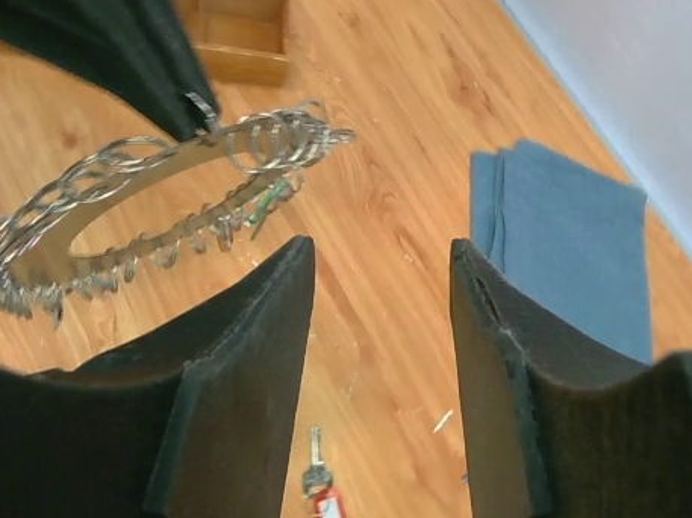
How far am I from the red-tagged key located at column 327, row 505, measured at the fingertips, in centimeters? 39.4 centimeters
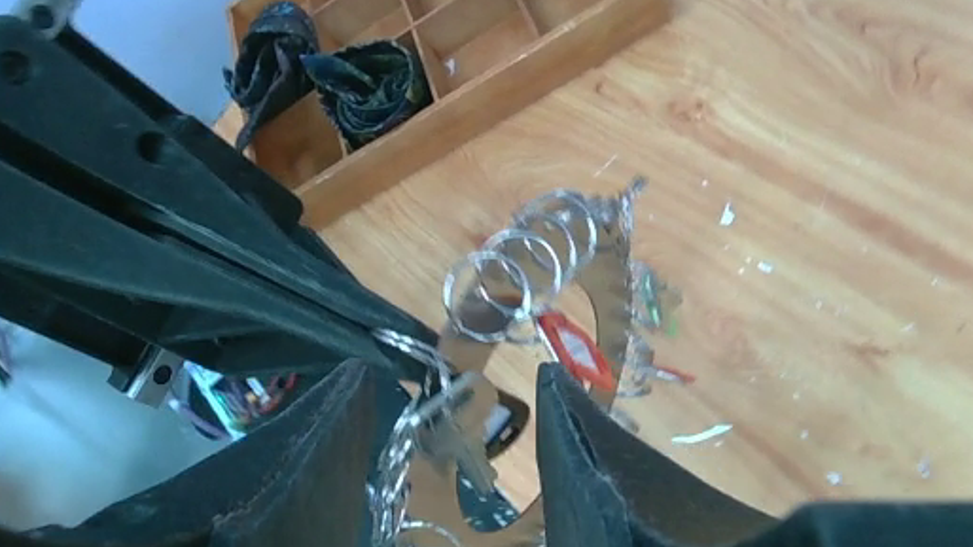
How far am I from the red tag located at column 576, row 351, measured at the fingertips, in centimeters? 6.7 centimeters
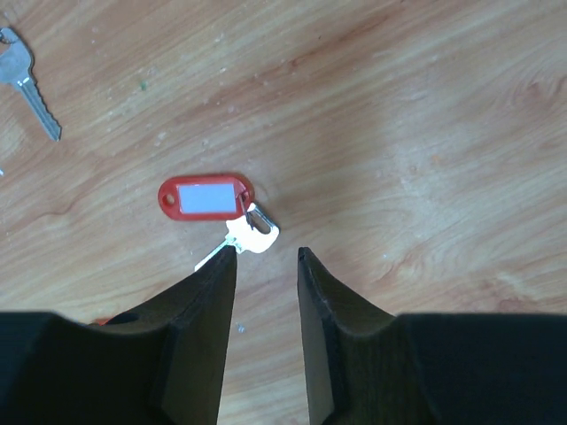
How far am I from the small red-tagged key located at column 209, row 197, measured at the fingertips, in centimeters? 4.3 centimeters
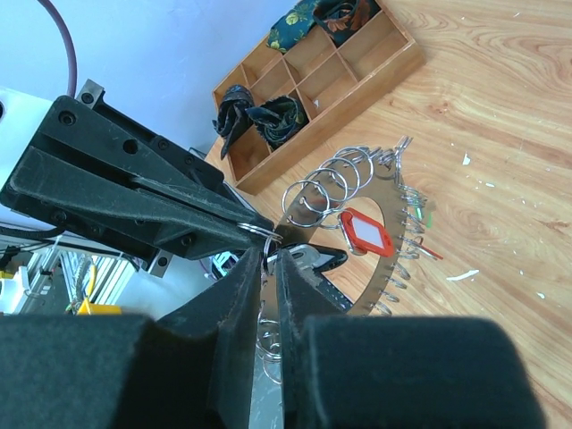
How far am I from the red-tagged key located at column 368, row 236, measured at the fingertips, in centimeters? 6.7 centimeters
